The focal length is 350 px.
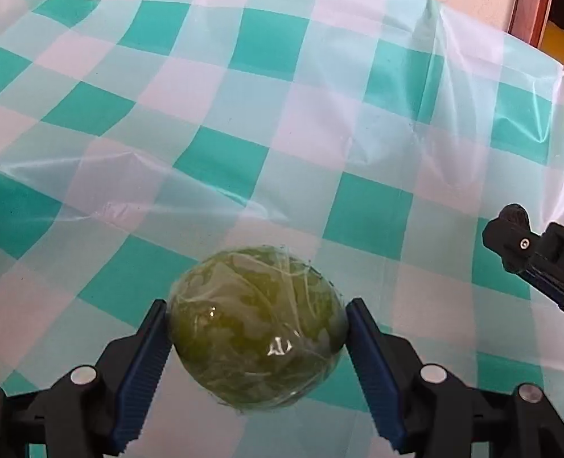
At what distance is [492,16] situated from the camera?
1.468 feet

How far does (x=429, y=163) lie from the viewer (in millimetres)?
250

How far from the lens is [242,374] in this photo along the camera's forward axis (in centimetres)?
9.2

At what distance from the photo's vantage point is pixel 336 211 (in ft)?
0.82

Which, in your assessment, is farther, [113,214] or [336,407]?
[113,214]

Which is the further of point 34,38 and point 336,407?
point 34,38

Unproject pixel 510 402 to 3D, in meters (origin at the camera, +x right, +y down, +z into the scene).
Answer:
(0.057, 0.043, 0.065)

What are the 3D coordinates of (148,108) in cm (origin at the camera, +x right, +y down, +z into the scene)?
(-10.4, -9.5, 25.1)

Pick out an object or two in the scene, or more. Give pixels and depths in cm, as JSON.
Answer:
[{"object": "green plastic-wrapped fruit", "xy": [255, 328], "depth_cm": 9.3}, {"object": "checked tablecloth", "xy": [204, 85], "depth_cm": 26.5}]

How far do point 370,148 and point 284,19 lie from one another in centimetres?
12.6

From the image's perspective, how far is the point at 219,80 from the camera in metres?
0.27

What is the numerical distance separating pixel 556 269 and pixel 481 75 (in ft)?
0.57

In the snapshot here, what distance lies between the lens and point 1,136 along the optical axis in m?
0.18

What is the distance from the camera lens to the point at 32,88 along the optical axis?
0.22 metres

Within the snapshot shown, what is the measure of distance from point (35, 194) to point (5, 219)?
33mm

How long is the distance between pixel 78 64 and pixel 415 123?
28.6cm

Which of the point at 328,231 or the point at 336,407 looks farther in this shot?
the point at 328,231

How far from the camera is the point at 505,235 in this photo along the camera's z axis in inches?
6.55
